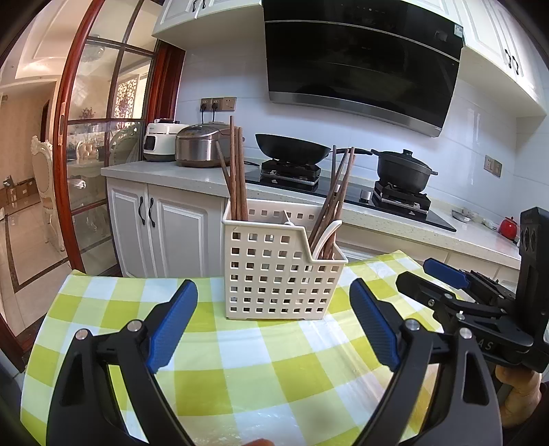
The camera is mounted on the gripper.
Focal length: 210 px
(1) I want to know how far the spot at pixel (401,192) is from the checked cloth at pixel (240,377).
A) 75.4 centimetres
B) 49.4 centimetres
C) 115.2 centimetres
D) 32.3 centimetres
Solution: A
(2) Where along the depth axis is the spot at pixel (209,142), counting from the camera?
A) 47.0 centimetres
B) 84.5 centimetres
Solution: B
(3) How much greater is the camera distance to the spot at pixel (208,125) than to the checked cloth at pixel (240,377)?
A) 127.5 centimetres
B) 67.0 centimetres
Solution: B
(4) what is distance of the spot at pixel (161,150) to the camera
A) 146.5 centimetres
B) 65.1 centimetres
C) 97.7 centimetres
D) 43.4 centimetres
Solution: C
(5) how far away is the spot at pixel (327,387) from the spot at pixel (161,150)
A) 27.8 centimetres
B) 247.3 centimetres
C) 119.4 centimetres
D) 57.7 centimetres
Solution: C
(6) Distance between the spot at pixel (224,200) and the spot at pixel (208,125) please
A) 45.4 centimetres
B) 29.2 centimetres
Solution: A
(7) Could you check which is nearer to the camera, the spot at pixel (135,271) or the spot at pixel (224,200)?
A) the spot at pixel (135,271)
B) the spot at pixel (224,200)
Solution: B
